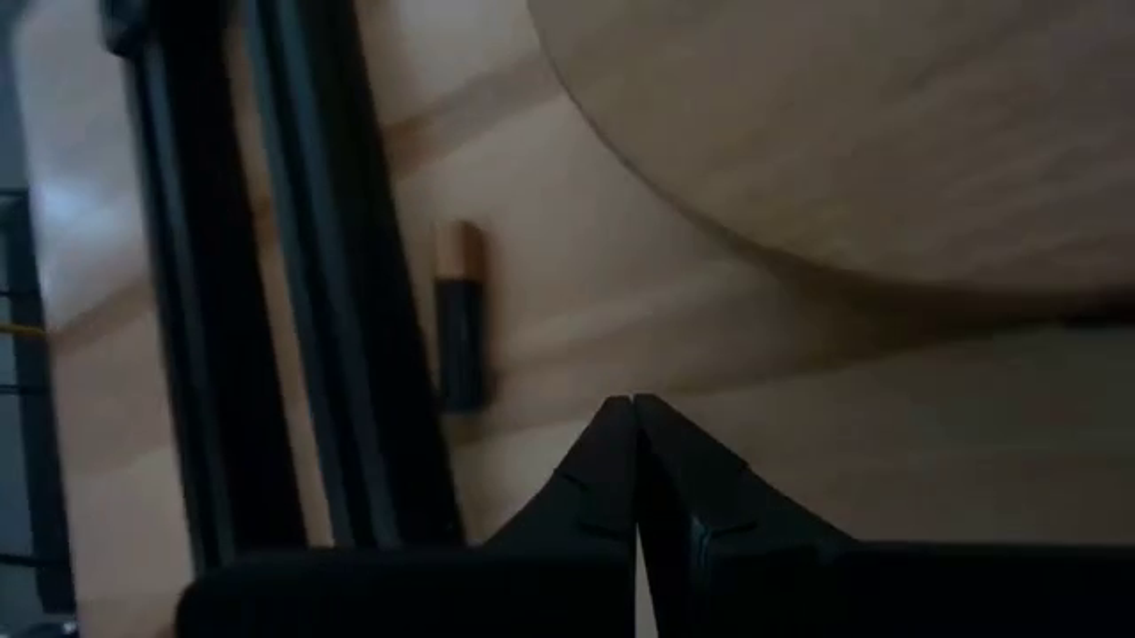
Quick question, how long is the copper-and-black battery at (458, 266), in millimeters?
approximately 43 millimeters
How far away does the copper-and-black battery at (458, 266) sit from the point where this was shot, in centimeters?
approximately 13.1 centimeters
